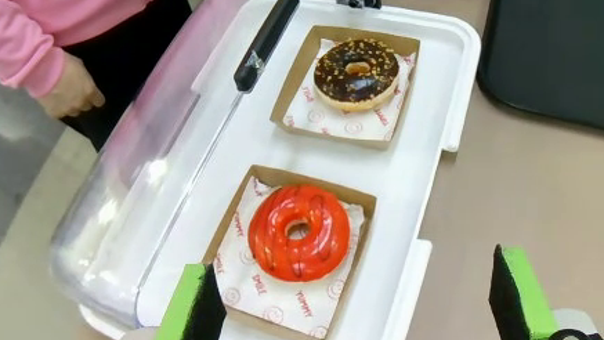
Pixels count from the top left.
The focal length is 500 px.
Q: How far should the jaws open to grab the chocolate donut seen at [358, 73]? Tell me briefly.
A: About 9 centimetres, judging by the image.
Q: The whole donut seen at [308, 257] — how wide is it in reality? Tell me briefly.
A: Just about 9 centimetres.
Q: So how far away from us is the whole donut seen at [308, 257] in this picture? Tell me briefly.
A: The depth is 42 centimetres.
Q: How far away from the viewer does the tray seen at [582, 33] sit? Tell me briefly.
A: That's 57 centimetres.
